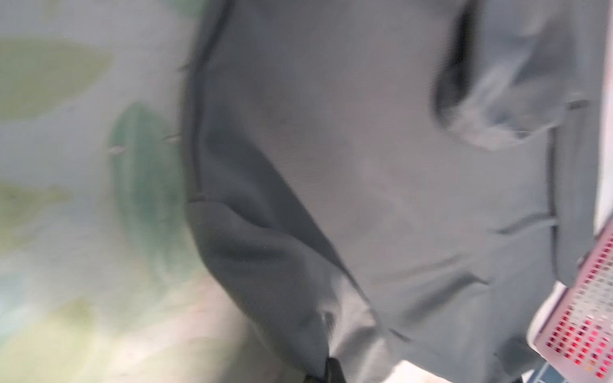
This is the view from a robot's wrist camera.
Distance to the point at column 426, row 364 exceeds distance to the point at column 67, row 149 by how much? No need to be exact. 15 cm
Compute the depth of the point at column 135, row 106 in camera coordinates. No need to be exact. 9 cm
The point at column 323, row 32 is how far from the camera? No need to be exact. 11 cm
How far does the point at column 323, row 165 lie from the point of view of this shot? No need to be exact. 12 cm
